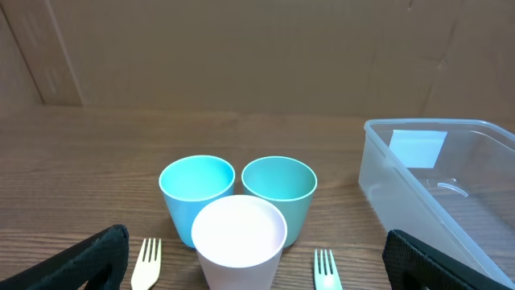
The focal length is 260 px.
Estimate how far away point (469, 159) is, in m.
0.382
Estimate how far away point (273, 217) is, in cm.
22.8
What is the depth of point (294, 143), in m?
0.502
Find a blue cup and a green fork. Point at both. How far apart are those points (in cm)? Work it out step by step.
Blue cup: pixel (197, 177), depth ≈ 30.3 cm
Green fork: pixel (323, 277), depth ≈ 26.2 cm
Gap across the image ≈ 16.6 cm
Depth gap = 30.3 - 26.2 = 4.1 cm
Total distance = √(gap across the image² + depth gap²) = √(16.6² + 4.1²) = 17.1 cm
